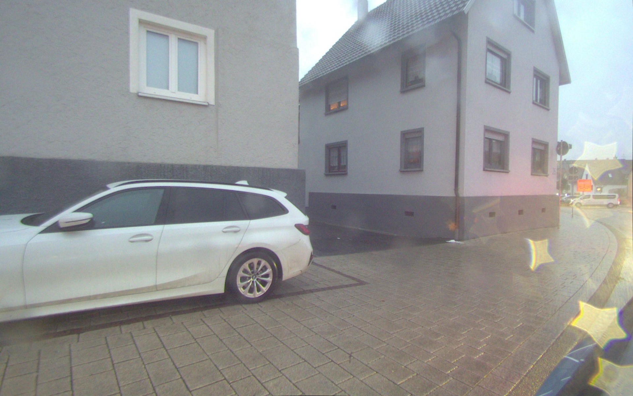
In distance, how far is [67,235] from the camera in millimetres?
3093

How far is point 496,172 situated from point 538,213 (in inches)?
153

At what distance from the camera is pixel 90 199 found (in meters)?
3.30

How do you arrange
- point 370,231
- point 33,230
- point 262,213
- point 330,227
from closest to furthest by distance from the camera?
point 33,230 < point 262,213 < point 370,231 < point 330,227

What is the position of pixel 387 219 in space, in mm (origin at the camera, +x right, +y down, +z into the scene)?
(2851, 911, 12380)

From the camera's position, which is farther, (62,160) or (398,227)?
(398,227)

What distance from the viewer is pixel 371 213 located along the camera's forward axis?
1309 centimetres

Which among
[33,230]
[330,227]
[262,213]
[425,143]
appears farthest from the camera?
[330,227]

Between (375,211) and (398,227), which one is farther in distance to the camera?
(375,211)

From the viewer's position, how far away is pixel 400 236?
1051 centimetres

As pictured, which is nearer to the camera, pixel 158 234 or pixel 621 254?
pixel 158 234

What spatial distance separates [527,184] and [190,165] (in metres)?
12.7

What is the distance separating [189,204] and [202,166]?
2.19 m

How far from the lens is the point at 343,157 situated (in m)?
15.0

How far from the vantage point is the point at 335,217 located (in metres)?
14.9

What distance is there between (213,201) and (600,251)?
1021 centimetres

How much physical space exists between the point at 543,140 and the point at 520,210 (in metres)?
3.76

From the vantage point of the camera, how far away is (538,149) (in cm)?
1376

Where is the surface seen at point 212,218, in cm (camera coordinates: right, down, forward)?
(-115, 28, 379)

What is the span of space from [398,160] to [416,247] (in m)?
4.59

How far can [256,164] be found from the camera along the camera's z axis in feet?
20.9

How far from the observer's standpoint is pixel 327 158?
15582 mm

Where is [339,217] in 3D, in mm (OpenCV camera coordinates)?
(1216, 999, 14699)
